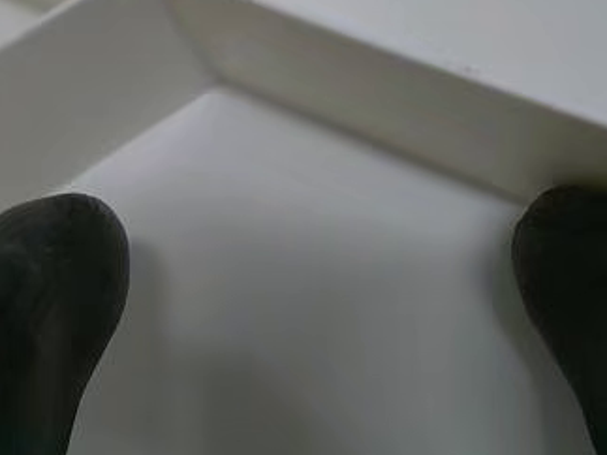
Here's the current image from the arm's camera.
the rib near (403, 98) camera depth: 0.09 metres
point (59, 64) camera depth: 0.10 metres
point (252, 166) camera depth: 0.11 metres
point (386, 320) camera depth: 0.10 metres
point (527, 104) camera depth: 0.08 metres
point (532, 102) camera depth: 0.08 metres
